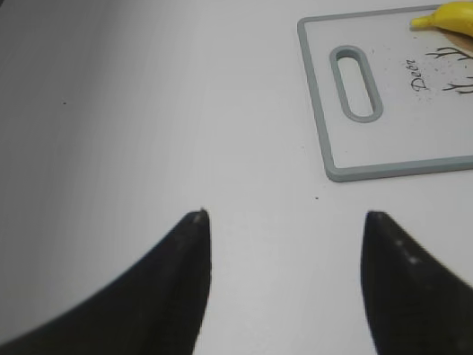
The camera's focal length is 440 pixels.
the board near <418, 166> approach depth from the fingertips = 24.8 centimetres
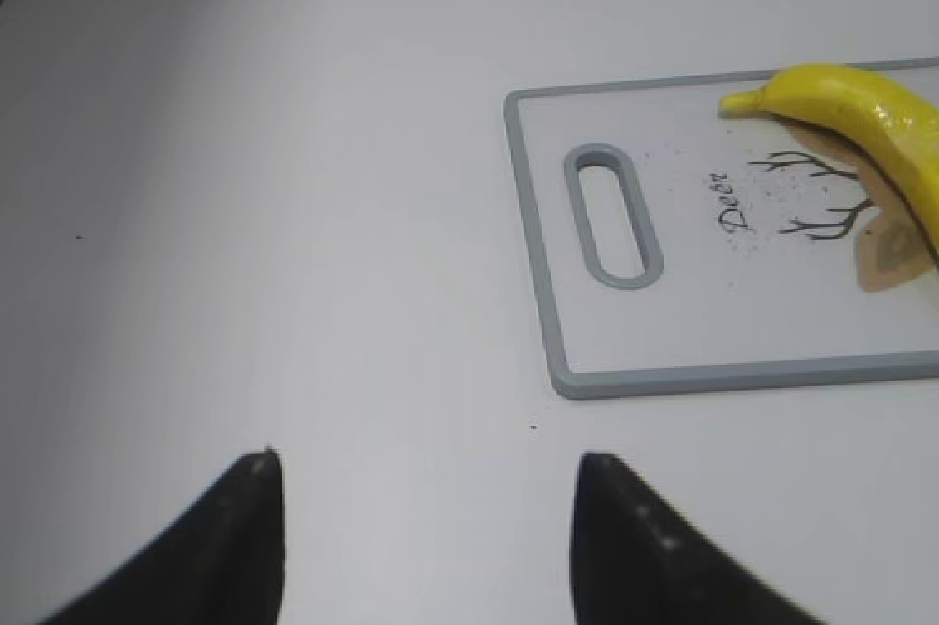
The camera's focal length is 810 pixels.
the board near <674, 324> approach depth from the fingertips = 26.8 centimetres
